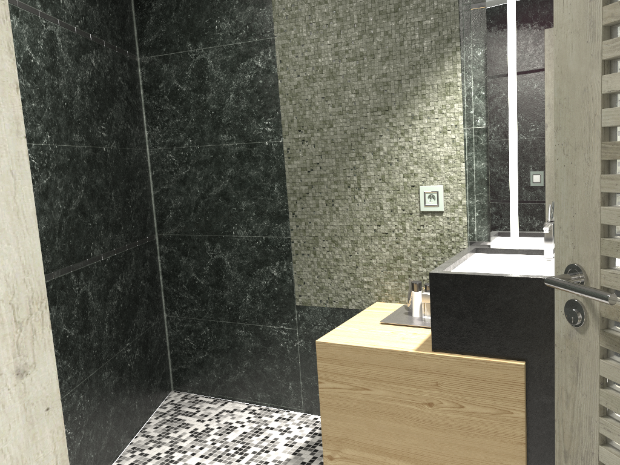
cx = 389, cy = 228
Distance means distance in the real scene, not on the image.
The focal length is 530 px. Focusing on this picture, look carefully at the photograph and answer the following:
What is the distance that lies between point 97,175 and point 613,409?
8.63 ft

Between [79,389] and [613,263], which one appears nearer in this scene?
[613,263]

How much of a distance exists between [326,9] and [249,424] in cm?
236

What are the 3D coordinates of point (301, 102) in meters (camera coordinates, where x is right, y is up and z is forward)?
(-0.48, 0.69, 2.90)

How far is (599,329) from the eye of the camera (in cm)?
113

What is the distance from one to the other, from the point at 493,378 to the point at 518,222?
792mm

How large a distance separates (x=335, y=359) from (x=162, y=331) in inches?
69.0

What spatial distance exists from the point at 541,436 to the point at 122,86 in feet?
9.42

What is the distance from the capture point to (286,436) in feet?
9.64

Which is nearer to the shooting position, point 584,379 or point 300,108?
point 584,379

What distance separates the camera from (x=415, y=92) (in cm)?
263

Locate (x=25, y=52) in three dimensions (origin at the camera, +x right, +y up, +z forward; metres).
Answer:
(-1.50, 0.73, 2.18)

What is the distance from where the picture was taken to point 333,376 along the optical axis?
229 cm

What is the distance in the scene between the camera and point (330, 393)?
7.59ft

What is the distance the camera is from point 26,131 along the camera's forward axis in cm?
215

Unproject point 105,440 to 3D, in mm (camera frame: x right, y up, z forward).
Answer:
(-1431, -1068, 2666)

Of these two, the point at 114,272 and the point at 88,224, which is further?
the point at 114,272

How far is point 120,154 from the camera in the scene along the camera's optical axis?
300cm

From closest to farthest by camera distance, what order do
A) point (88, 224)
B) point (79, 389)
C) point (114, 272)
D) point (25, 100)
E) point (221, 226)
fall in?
point (25, 100), point (79, 389), point (88, 224), point (114, 272), point (221, 226)

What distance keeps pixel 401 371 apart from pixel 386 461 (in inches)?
16.4

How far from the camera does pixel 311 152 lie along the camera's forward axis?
2918 millimetres

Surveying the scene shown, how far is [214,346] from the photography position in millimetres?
3397

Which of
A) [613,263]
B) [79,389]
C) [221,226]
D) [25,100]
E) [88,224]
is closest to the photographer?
[613,263]
